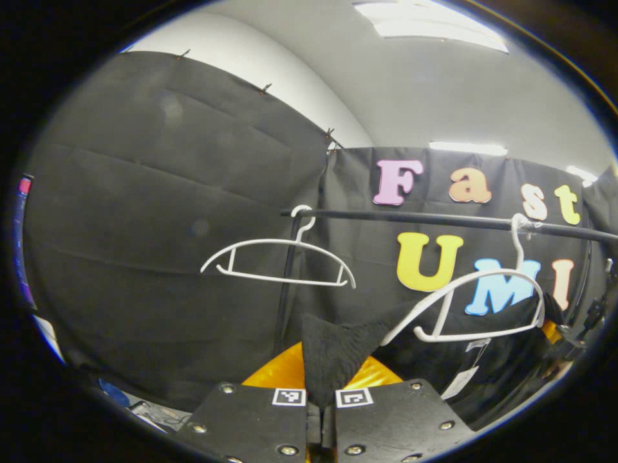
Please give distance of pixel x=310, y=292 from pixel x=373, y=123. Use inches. About 91.8 inches
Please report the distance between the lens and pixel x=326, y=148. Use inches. About 53.8 inches
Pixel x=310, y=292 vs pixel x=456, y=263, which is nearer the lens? Pixel x=456, y=263
